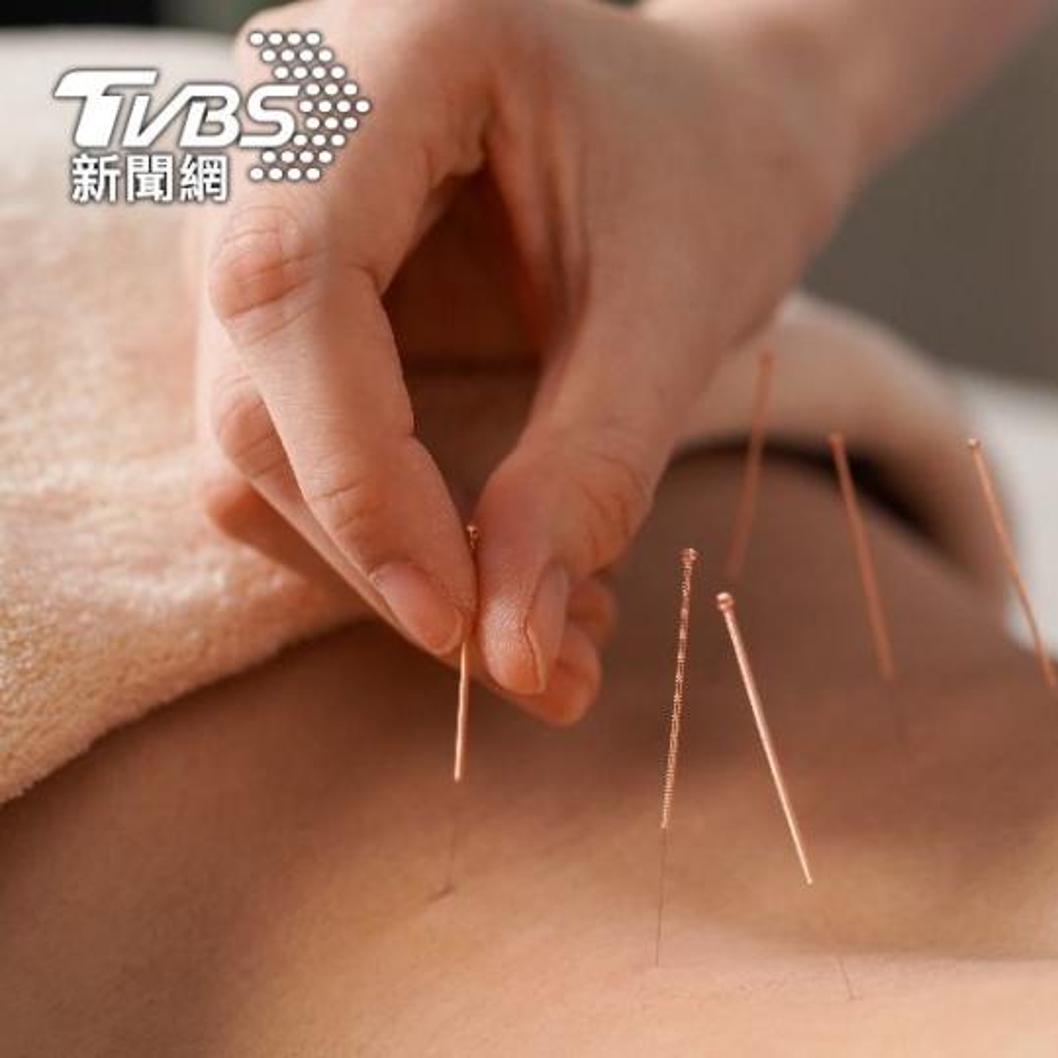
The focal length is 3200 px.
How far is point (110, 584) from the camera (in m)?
0.43
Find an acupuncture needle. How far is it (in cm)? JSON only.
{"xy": [673, 739], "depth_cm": 40.7}
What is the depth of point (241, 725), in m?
0.44
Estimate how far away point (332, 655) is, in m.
0.46
